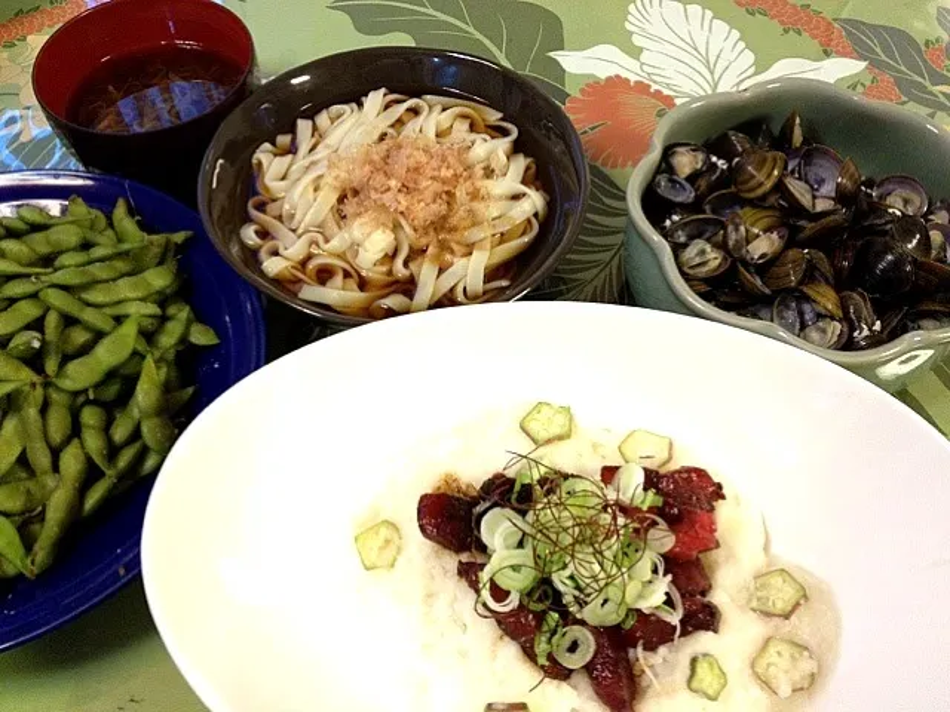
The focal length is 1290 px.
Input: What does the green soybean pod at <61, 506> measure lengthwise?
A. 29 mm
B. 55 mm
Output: B
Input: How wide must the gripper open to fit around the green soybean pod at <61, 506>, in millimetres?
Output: 14 mm
